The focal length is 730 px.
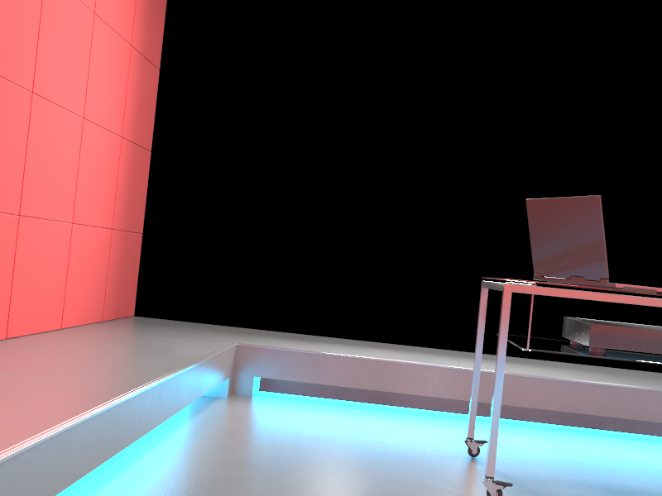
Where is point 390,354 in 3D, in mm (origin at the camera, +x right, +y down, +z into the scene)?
(305, 548, 3774)

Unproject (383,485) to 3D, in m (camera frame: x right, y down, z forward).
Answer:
(0.17, 0.75, 2.31)

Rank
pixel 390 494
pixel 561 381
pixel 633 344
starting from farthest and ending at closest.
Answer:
pixel 561 381 → pixel 633 344 → pixel 390 494

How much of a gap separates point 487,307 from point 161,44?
2507 mm

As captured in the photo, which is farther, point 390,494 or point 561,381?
point 561,381

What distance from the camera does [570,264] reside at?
2419 mm

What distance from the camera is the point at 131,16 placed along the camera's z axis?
394 cm

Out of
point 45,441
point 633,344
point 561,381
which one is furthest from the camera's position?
point 561,381

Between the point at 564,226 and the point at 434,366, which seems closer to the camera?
the point at 564,226

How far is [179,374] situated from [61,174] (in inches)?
49.3

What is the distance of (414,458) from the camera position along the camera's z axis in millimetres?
2694

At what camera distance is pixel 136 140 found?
4192 mm

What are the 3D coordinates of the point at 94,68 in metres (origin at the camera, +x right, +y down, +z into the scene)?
(-1.13, -0.86, 3.53)

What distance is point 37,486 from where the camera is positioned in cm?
155

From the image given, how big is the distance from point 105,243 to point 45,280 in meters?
0.67

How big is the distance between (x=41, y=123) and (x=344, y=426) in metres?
1.80

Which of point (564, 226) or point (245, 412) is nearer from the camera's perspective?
point (564, 226)

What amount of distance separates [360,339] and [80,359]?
200cm

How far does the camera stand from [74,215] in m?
3.47

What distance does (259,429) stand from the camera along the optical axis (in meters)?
2.90

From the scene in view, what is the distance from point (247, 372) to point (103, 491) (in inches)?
62.0

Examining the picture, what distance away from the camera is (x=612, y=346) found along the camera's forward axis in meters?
2.39

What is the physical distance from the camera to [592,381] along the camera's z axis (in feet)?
11.3
